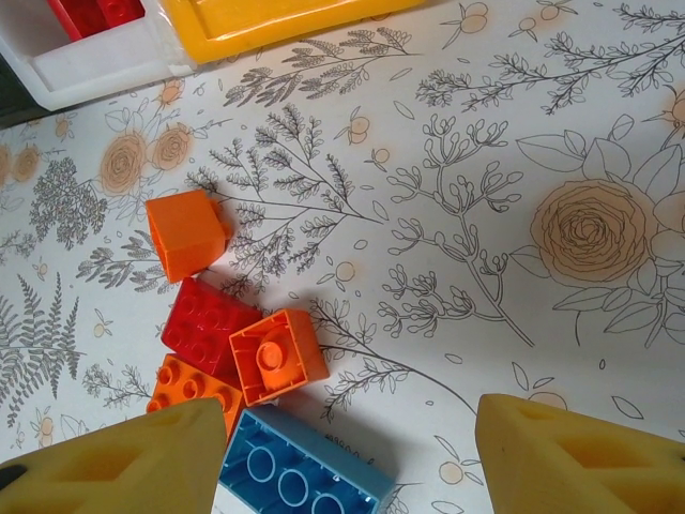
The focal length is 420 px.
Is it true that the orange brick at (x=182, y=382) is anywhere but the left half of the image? No.
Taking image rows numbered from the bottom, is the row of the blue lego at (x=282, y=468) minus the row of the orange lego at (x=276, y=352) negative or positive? Negative.
